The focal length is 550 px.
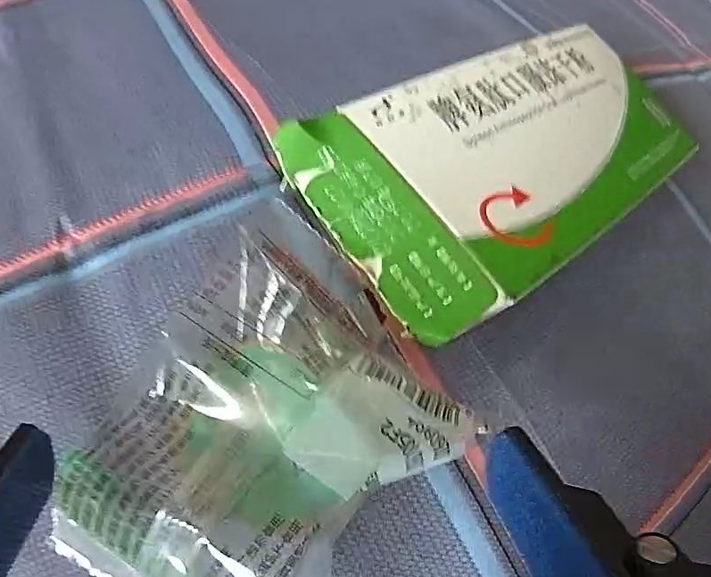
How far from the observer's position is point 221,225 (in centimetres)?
15.9

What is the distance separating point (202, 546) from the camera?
0.092 m

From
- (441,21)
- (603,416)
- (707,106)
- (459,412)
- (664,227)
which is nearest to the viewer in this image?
(459,412)

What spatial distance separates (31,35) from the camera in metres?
0.184

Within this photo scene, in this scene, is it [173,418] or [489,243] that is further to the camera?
[489,243]

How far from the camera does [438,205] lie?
5.42 inches

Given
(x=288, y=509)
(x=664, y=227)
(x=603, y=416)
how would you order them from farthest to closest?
(x=664, y=227)
(x=603, y=416)
(x=288, y=509)

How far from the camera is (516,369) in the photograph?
6.23 inches

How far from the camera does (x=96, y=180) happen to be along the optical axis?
0.157 meters

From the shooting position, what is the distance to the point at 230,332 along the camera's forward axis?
0.360ft

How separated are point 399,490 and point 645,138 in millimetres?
149

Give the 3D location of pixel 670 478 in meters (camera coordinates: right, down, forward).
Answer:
(0.108, 0.062, 0.154)

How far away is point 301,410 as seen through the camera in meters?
0.099

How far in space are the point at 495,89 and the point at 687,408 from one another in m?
0.129

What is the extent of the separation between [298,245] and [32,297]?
77mm

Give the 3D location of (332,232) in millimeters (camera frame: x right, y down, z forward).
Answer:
(-6, -14, 133)

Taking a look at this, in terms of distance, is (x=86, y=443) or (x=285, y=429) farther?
(x=86, y=443)

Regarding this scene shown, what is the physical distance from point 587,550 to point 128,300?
0.413 ft

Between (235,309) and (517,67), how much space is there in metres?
0.132

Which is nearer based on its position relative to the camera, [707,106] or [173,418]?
[173,418]

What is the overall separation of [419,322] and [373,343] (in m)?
0.012

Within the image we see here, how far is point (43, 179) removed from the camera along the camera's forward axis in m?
0.153

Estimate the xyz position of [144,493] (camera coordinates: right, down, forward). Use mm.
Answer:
(-40, 41, 96)
